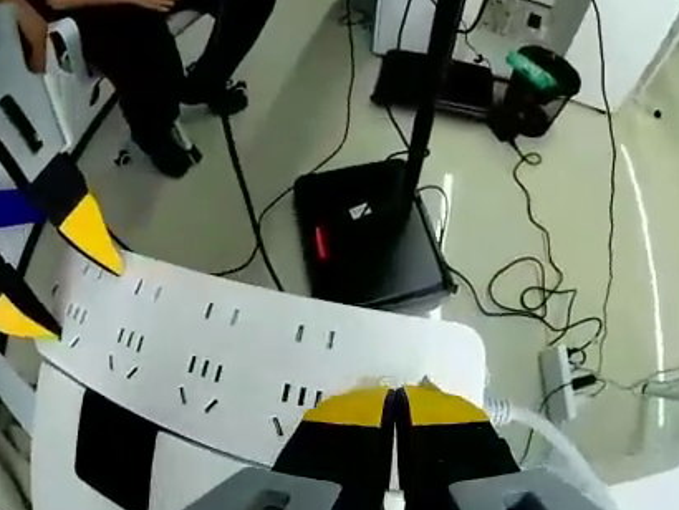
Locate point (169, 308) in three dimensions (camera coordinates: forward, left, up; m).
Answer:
(0.143, 0.077, -0.025)

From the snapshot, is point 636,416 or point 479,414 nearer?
point 479,414

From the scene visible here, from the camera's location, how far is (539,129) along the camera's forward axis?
108.9cm

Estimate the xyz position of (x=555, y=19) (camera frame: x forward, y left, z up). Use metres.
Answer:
(1.053, -0.916, 1.045)

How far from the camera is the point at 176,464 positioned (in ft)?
0.408

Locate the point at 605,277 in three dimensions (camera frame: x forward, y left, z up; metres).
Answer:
(0.887, -0.847, -0.090)

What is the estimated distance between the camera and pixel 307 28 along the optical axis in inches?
59.51

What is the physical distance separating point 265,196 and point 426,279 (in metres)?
0.563

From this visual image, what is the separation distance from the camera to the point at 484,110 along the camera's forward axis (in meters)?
1.124

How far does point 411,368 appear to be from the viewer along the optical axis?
13.0 centimetres

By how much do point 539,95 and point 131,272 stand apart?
4.019ft

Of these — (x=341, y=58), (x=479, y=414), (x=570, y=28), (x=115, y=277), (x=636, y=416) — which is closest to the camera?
(x=479, y=414)

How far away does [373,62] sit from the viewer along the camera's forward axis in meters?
1.361

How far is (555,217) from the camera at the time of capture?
38.86 inches

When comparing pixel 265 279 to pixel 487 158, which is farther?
pixel 487 158

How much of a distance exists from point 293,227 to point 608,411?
1095 mm

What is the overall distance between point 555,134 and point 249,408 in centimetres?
145.6

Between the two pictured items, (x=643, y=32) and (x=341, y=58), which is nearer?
(x=643, y=32)

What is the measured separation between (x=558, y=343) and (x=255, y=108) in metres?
1.333

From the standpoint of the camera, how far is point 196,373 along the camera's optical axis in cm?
13.0

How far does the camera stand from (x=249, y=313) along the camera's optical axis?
0.142 m

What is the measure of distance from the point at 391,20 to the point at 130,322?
1457 mm

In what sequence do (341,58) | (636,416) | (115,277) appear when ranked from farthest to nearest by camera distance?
1. (341,58)
2. (636,416)
3. (115,277)
